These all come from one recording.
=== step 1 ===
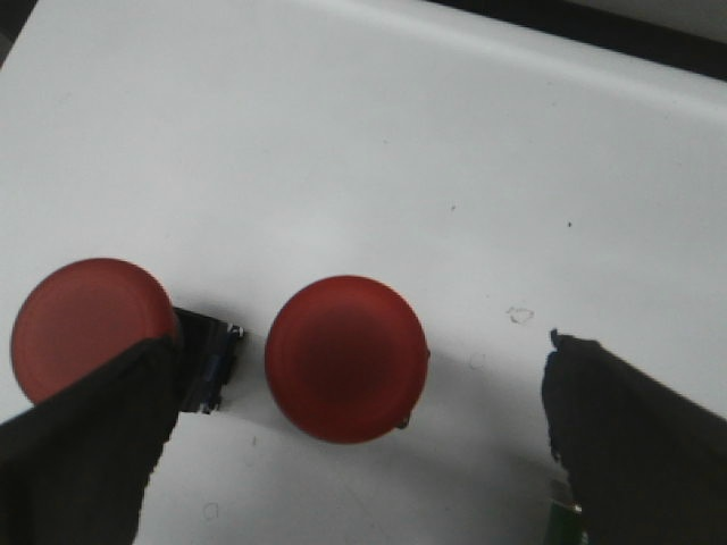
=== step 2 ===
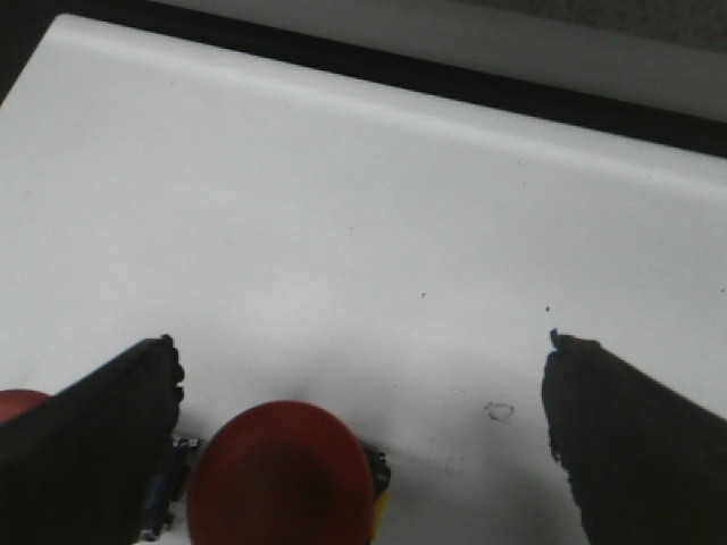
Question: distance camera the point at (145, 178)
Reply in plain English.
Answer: That's 22.7 centimeters.

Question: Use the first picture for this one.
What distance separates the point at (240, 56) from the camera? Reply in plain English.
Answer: It's about 23.5 centimeters away.

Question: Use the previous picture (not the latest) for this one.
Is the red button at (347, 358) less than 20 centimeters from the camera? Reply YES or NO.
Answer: YES.

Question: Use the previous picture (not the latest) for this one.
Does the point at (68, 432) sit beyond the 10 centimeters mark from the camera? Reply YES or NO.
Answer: NO.

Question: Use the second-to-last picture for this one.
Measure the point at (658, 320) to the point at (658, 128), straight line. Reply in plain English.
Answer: Best guess: 7.7 centimeters.

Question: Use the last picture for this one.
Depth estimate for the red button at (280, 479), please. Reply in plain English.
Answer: It's roughly 11.4 centimeters from the lens.

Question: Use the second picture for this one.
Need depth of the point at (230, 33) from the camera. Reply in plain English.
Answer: 25.0 centimeters from the camera.

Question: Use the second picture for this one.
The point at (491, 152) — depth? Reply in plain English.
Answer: I'd estimate 22.4 centimeters.

